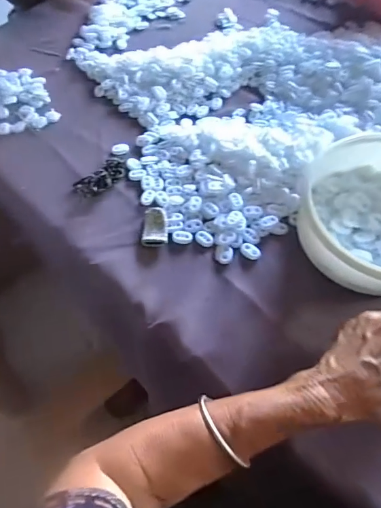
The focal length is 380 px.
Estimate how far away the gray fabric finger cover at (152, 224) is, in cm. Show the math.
Edges: (154, 207), (154, 246)
Actual size: about 4.6 cm
Size in pixels = 246 - 207 = 39 px
Depth = focal length * actual size / size in pixels = 380 * 4.6 / 39 = 44.8 cm
